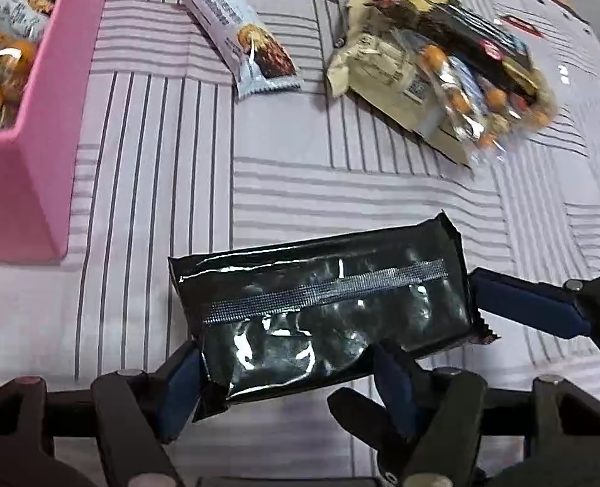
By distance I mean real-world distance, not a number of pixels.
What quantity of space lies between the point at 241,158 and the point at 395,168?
0.10 meters

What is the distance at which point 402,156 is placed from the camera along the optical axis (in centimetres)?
29.5

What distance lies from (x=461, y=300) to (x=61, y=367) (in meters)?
0.17

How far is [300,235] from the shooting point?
253 mm

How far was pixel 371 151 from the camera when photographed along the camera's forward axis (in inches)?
11.39

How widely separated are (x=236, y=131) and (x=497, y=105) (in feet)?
0.54

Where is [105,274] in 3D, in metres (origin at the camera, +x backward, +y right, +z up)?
(-0.211, -0.093, -0.015)

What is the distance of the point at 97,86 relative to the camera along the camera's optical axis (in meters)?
0.25

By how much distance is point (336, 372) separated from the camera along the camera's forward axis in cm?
15.6

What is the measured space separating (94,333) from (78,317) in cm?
1.1

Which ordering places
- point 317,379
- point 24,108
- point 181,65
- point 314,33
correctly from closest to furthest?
point 24,108
point 317,379
point 181,65
point 314,33

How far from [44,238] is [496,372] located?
0.26m

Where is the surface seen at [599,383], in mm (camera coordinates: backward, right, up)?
(-285, 221, -103)

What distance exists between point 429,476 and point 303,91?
0.26 meters

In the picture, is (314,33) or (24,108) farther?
(314,33)

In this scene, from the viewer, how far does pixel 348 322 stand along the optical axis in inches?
6.39

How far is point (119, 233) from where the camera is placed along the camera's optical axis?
0.22 m

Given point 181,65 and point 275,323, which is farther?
point 181,65

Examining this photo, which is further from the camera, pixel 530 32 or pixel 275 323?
pixel 530 32

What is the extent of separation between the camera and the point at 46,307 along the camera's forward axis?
0.20 metres

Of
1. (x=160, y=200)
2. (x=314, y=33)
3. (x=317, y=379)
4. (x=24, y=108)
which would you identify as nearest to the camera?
(x=24, y=108)

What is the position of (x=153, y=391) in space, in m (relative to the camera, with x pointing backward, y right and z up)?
(-0.106, -0.035, -0.036)

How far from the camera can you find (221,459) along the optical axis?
19.7cm
